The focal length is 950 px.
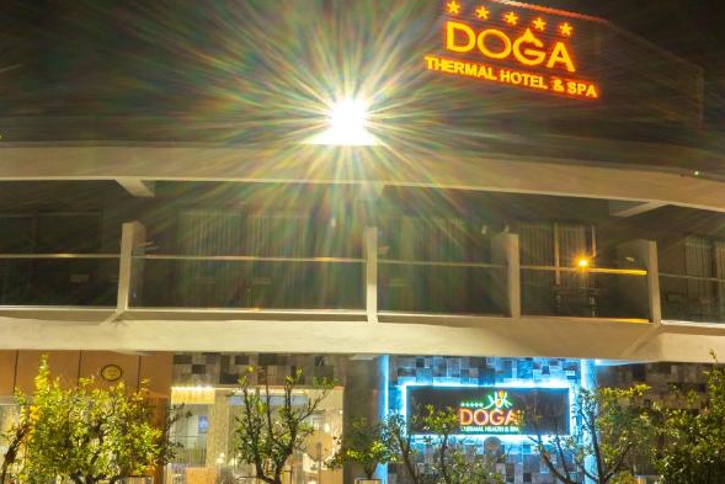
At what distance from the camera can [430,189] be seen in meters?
18.6

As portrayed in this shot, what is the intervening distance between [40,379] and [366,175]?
6219 millimetres

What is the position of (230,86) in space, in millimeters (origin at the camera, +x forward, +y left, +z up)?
(18350, 2571, 3030)

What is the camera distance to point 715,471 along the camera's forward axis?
8027 mm

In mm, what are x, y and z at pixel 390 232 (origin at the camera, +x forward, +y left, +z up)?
(18610, -557, 199)

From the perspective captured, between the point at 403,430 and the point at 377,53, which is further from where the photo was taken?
the point at 377,53

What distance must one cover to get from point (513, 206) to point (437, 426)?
20.6 ft

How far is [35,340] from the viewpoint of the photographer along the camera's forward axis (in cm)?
1564

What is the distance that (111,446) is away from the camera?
12436 millimetres

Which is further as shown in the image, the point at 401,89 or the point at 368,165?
the point at 401,89

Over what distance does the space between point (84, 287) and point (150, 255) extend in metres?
1.52

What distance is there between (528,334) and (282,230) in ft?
17.1

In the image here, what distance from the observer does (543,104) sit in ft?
70.4

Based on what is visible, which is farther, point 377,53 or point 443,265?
point 377,53

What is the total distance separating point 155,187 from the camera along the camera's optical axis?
59.6 ft

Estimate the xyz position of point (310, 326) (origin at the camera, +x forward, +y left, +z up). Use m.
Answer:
(15.79, 0.86, -1.40)

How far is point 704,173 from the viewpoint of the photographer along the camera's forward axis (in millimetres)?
17246

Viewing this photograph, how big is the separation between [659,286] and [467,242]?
3741 mm

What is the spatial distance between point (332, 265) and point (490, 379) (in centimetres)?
391

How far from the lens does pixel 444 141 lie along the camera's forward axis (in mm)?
16238

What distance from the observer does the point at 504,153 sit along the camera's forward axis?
16.4m
